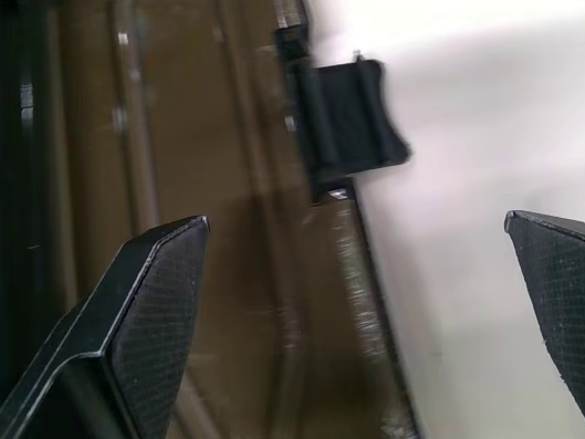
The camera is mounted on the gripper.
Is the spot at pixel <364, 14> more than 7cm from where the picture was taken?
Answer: yes
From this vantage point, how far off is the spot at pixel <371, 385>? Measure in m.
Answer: The spot at pixel <371, 385> sits about 0.10m away.
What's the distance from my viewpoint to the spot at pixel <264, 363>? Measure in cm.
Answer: 10cm from the camera.
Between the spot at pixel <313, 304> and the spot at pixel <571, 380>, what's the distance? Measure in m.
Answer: About 0.05m, straight-line.
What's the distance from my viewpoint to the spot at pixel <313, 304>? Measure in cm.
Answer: Roughly 11cm from the viewpoint.
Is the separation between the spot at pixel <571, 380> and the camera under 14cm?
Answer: yes
